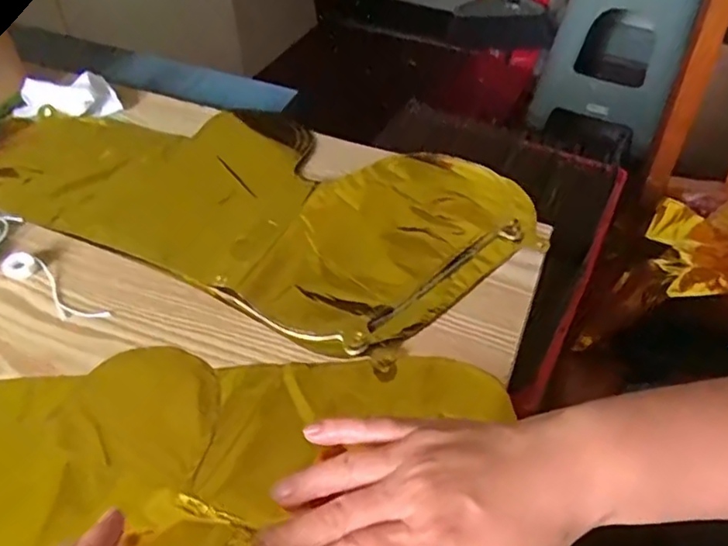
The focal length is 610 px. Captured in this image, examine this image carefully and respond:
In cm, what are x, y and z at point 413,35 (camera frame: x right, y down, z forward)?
(17.4, -83.1, 212.1)

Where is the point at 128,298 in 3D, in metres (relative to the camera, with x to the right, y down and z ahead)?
(-0.162, 0.017, 0.420)

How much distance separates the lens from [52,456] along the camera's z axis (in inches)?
13.45

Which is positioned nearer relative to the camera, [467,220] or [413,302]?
[413,302]

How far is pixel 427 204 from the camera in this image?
18.57 inches

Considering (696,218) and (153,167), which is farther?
(696,218)

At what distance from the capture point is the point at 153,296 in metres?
0.420

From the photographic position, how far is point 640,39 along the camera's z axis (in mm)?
1660

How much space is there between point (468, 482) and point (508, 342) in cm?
13.6

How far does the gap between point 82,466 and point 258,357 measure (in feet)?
0.374

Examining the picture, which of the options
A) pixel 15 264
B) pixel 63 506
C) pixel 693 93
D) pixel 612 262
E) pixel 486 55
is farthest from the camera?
pixel 486 55

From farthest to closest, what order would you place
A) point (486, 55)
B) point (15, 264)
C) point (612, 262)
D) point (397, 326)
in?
point (486, 55) > point (612, 262) > point (15, 264) > point (397, 326)

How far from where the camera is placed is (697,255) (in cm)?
78.1

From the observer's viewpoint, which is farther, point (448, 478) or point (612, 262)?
point (612, 262)

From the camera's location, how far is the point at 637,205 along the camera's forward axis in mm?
915

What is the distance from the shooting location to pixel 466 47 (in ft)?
6.652

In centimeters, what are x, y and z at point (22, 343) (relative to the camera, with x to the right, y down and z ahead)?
(-22.1, 4.6, 39.7)

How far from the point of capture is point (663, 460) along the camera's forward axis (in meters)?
0.271

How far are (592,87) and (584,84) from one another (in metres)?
0.027

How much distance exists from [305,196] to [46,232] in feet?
0.645

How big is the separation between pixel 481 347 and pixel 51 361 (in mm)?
273

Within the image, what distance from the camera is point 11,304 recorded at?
1.375 feet

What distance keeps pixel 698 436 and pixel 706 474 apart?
0.017 meters
